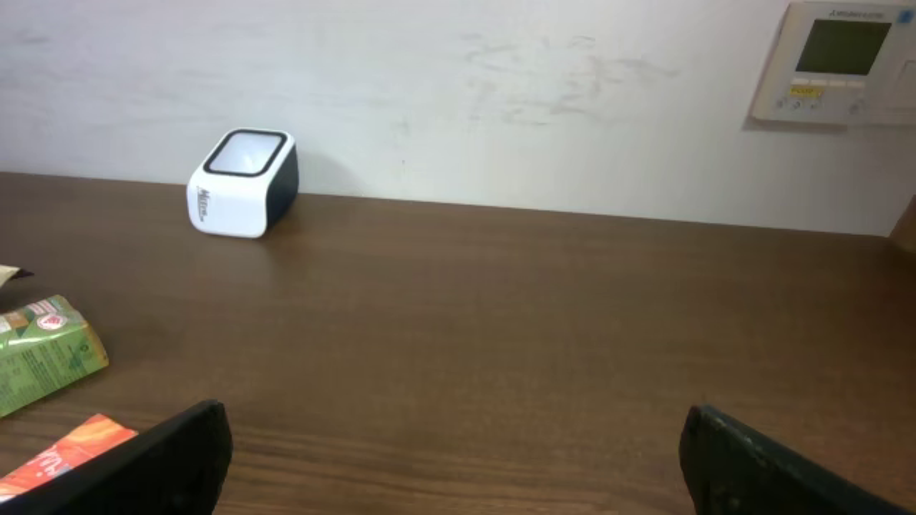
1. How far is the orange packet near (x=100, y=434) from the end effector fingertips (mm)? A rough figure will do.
256
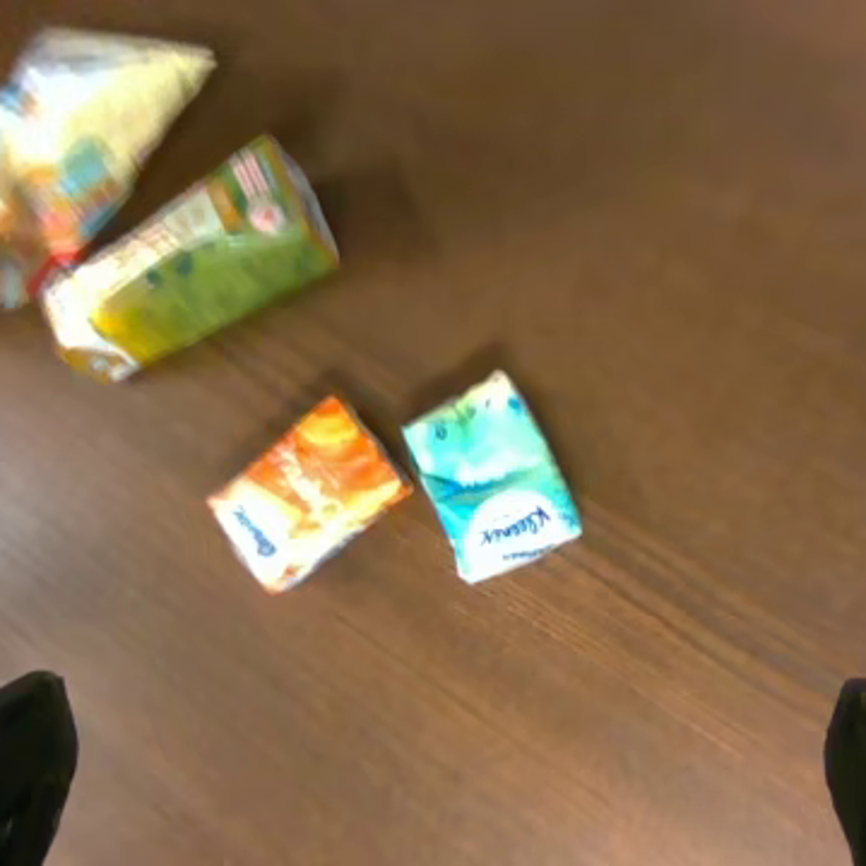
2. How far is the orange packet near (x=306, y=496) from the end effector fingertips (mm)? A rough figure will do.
242
